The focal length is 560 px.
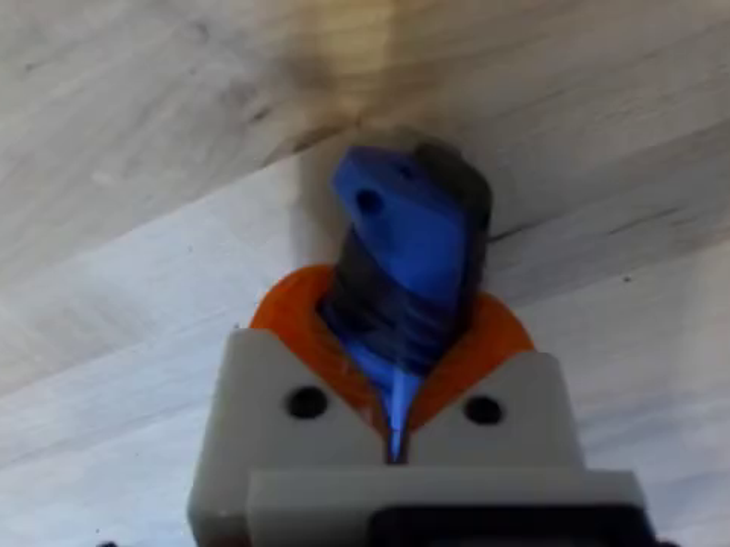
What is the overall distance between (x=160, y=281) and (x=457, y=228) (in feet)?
0.397

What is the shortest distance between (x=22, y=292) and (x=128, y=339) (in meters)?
0.044

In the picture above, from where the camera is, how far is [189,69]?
6.40 inches

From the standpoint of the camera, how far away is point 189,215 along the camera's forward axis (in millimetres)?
195

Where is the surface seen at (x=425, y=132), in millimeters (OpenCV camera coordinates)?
(18, -43, 169)

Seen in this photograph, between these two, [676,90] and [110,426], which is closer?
[676,90]

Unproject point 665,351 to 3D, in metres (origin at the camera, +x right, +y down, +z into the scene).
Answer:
(0.121, 0.032, 0.221)

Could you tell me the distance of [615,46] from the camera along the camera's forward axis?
0.490 feet

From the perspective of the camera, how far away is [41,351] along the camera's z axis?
248mm

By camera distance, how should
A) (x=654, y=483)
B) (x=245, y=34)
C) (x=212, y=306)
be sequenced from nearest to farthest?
(x=245, y=34)
(x=212, y=306)
(x=654, y=483)

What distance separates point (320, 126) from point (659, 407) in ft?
0.630

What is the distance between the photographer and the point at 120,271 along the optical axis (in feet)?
0.704

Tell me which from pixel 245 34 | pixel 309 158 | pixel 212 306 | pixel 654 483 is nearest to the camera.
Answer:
pixel 245 34

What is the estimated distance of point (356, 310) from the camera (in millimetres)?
169

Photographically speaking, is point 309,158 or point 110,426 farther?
point 110,426

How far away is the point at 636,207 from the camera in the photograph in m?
0.180

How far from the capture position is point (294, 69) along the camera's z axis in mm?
160

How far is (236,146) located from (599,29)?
0.111 meters

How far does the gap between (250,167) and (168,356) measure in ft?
0.346

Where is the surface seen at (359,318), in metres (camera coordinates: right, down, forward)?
(-0.002, 0.014, 0.169)

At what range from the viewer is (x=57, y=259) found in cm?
21.3

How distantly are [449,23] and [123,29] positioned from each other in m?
0.090

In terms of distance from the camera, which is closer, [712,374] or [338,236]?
[338,236]
